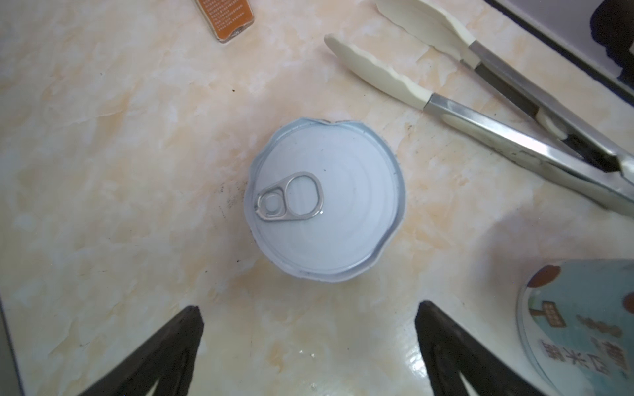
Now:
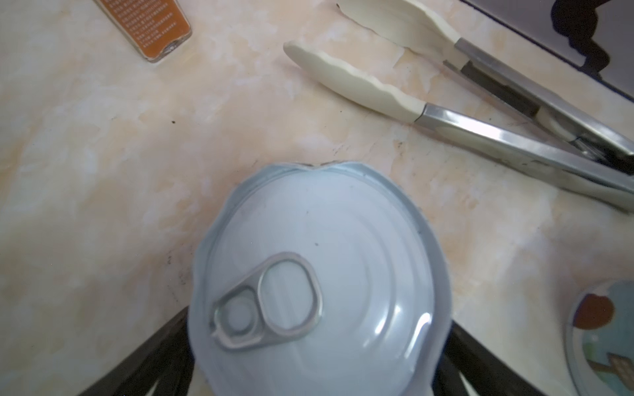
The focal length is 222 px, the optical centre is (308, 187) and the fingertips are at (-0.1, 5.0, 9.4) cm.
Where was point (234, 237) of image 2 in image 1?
[274, 159]
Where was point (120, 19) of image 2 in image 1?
[206, 9]
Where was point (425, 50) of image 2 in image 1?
[447, 49]
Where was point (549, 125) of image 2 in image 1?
[545, 124]
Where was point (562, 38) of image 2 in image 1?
[599, 47]
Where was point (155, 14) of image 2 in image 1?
[230, 5]
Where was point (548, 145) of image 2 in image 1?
[537, 140]
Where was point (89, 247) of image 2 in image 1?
[169, 172]
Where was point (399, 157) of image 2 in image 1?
[407, 137]
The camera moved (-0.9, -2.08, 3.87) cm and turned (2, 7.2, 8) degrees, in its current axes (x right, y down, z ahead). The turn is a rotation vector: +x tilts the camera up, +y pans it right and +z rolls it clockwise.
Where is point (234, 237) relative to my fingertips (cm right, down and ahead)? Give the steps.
In image 1: (274, 159)
Lens distortion: small, but non-square pixels can throw off triangulation
Estimated depth ≈ 7.0 cm
Right of the camera = (x - centre x) · depth / focal length = (234 - 308) · 7.0 / 222 = -2.3 cm
Down from the camera = (y - centre y) · depth / focal length = (237 - 187) · 7.0 / 222 = 1.6 cm
Offset = (right, down, depth) - fingertips = (-2.3, 1.6, 7.0) - (-0.1, 5.0, 9.4) = (-2.2, -3.4, -2.4) cm
Would closing now pinch that exact spot? no
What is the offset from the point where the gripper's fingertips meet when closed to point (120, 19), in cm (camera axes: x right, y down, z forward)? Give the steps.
In image 1: (206, 9)
Lens distortion: small, but non-square pixels can throw off triangulation
Estimated depth ≈ 13.9 cm
Right of the camera ≈ -11.8 cm
Down from the camera ≈ -9.9 cm
Offset = (right, down, depth) - fingertips = (-11.8, -9.9, 13.9) - (-0.1, 5.0, 9.4) = (-11.7, -14.9, 4.5) cm
Would closing now pinch that exact spot? no
